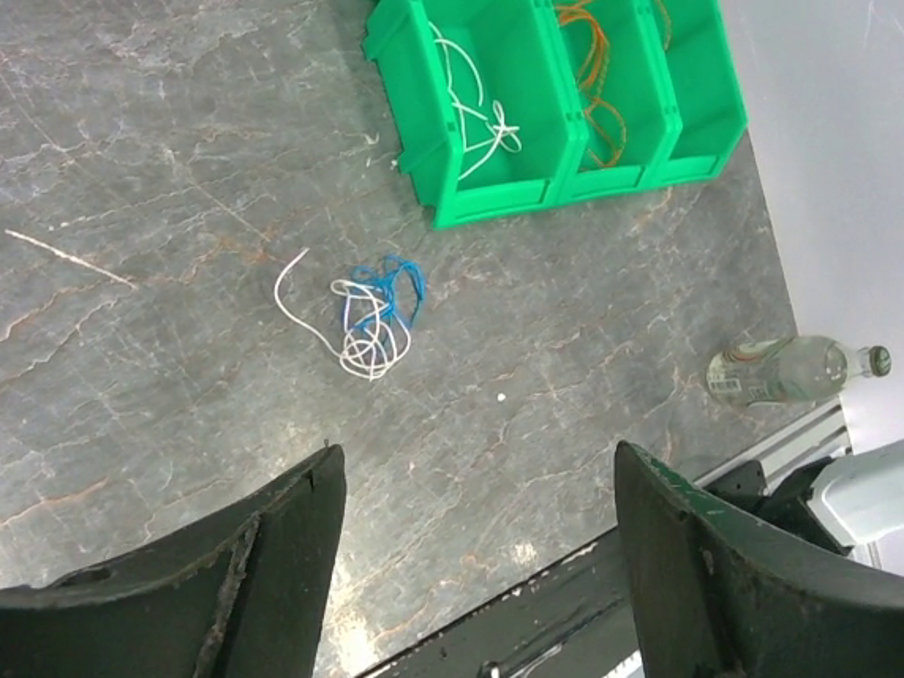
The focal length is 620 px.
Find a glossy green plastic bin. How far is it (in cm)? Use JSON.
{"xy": [511, 38], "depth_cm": 48.4}
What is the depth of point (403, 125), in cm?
46.8
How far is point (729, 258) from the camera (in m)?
0.709
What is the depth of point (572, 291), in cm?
57.0
